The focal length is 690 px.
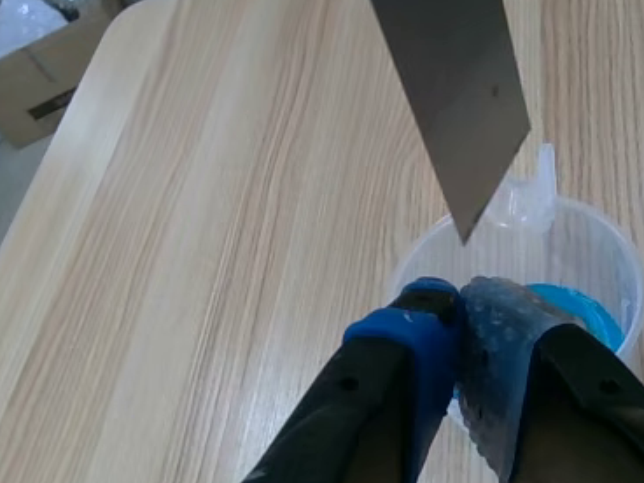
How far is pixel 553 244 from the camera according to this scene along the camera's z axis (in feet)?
0.859

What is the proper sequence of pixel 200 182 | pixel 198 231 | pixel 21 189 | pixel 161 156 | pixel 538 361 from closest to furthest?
pixel 538 361 → pixel 198 231 → pixel 200 182 → pixel 161 156 → pixel 21 189

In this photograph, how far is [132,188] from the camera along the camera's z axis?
524 mm

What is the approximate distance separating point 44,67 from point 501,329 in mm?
2314

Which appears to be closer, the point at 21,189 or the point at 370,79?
the point at 370,79

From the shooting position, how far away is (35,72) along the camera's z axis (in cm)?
220.8

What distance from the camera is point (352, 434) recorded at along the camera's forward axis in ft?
0.258

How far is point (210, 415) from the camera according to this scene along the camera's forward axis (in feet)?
1.209

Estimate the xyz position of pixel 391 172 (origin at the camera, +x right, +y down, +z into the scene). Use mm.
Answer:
(43, -42, 428)

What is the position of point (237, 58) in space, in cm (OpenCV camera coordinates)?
(-6.6, -14.4, 57.7)

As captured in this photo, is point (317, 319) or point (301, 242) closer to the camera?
point (317, 319)

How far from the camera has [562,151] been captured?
38.4 cm

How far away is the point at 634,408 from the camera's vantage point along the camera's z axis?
0.266 ft

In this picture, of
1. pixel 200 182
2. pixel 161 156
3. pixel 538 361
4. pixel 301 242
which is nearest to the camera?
pixel 538 361

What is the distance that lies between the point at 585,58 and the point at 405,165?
0.129 metres

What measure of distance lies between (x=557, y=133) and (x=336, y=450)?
35.5cm

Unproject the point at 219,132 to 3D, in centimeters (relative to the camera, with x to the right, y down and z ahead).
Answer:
(-7.3, -7.8, 52.3)

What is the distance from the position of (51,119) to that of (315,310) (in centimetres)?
214.6

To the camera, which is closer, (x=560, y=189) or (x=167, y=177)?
(x=560, y=189)

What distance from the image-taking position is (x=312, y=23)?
566mm

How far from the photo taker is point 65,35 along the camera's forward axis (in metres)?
2.140

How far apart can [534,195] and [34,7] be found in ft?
7.474
